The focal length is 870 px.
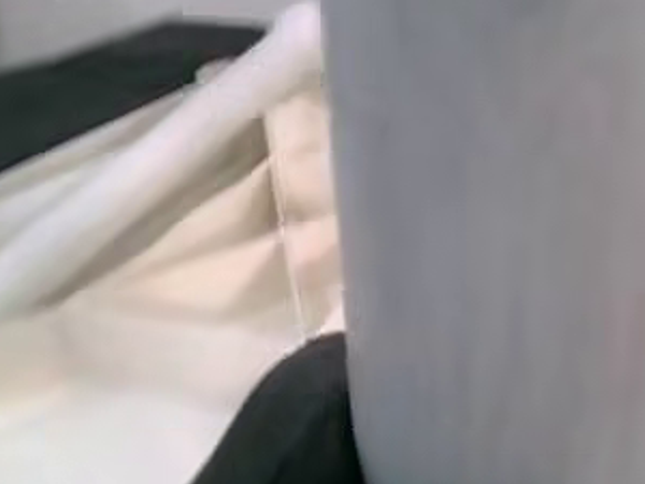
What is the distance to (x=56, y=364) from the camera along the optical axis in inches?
12.37

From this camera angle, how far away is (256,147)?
45.0cm

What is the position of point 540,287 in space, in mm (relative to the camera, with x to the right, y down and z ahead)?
(14, 3, 53)

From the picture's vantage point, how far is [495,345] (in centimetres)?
5.5

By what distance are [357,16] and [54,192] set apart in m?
0.34

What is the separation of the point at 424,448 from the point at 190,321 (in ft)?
0.89

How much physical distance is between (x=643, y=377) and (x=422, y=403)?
0.59 inches

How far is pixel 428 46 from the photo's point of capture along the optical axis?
5.3cm

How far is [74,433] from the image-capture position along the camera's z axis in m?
0.28

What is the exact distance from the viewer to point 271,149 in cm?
43.7

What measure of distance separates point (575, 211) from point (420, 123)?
0.036ft

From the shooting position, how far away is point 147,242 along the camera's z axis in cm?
37.5

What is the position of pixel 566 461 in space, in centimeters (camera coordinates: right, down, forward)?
(1.6, 1.5, 5.6)

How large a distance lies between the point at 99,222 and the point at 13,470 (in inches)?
5.03

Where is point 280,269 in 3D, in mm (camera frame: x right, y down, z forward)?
(-15, 11, 355)

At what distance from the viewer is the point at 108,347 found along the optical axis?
1.044ft

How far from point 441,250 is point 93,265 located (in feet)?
1.04

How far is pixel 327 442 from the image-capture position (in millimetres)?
67
